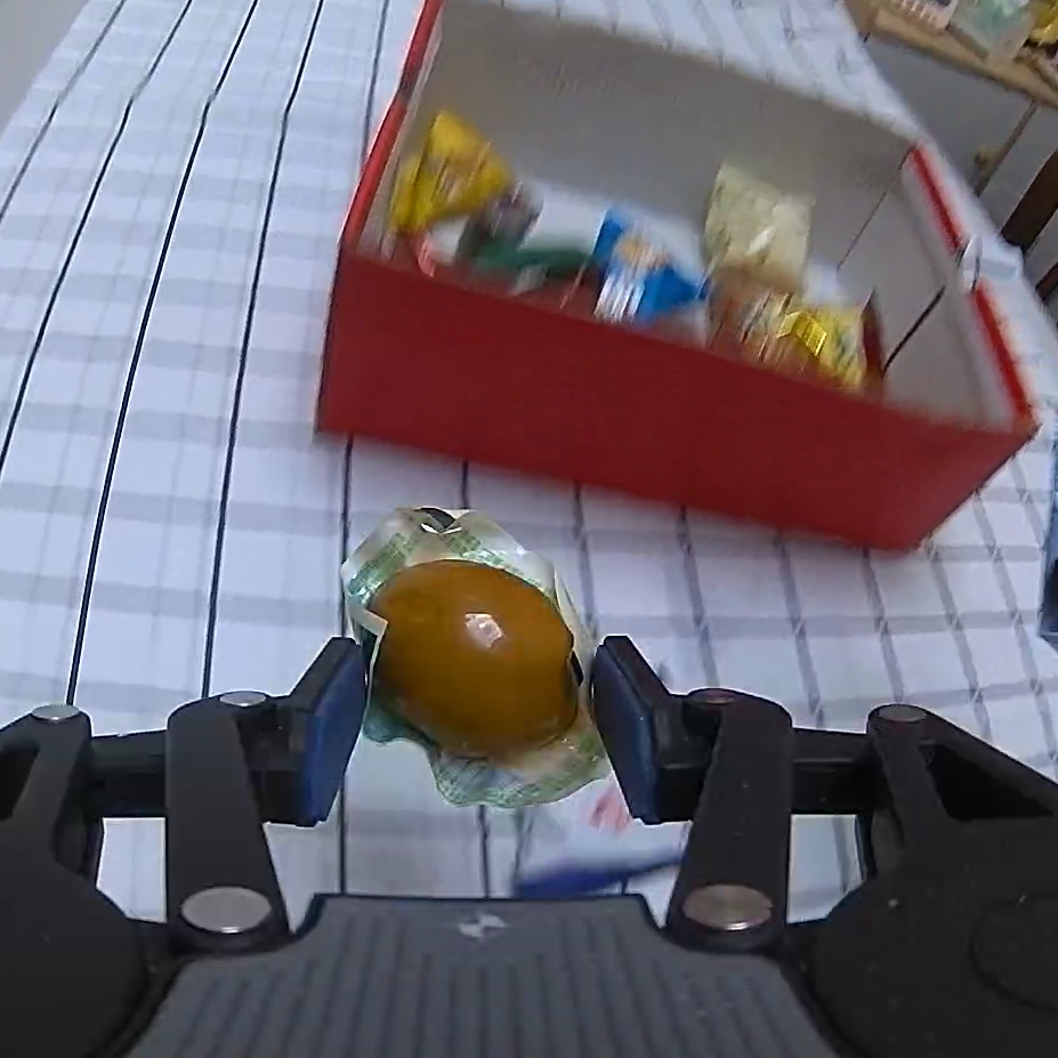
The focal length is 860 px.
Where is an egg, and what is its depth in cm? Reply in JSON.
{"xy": [471, 663], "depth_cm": 14.7}
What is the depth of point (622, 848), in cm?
26.4
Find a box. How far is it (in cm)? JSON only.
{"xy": [452, 365], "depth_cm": 29.9}
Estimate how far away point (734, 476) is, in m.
0.335
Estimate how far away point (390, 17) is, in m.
0.566
